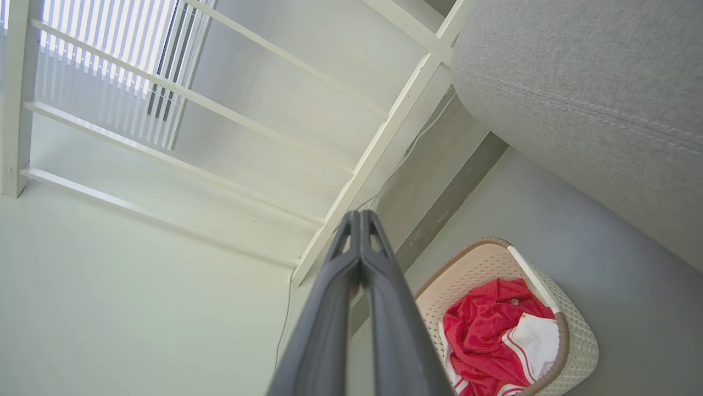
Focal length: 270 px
[request] Estimate, in the real 3D scene, the distance from the spot at pixel x=222, y=294 to the spot at pixel x=490, y=213. Answer in mm. Reply in plain English.
[reply] The spot at pixel x=222, y=294 and the spot at pixel x=490, y=213 sit about 828 millimeters from each other.
[request] Which is more close to camera, the basket at x=579, y=336 or the spot at pixel x=188, y=123? Reply in plain English.
[reply] For the basket at x=579, y=336 versus the spot at pixel x=188, y=123, closer to the camera is the basket at x=579, y=336.
[request] From where this photo was taken, how far away is the spot at pixel x=490, y=213? Answer in mm. Reply in plain English.
[reply] Relative to the camera, the spot at pixel x=490, y=213 sits at a depth of 621 millimeters.
